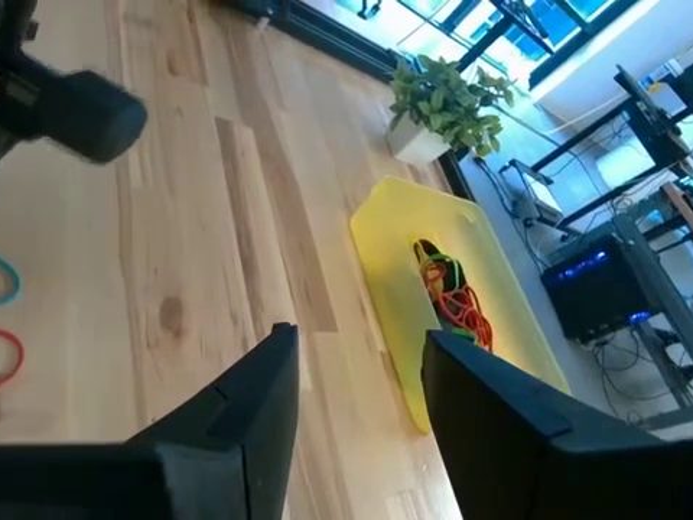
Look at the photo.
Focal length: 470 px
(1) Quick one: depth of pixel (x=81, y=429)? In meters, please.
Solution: 0.248 m
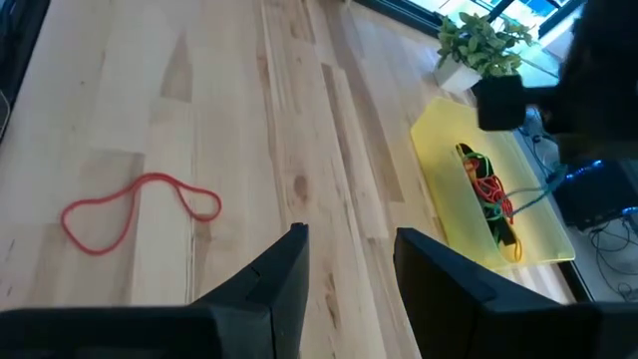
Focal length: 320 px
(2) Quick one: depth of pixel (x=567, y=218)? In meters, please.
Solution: 2.470 m
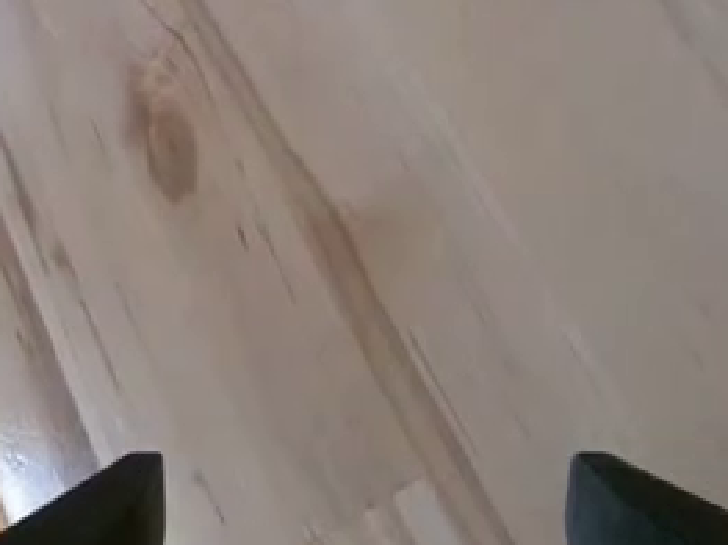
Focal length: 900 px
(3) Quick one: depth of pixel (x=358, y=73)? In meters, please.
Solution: 0.209 m
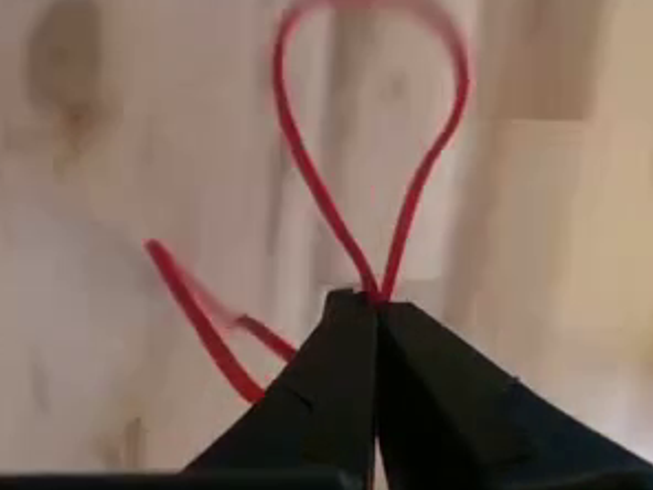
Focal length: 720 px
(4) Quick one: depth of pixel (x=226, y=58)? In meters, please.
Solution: 0.172 m
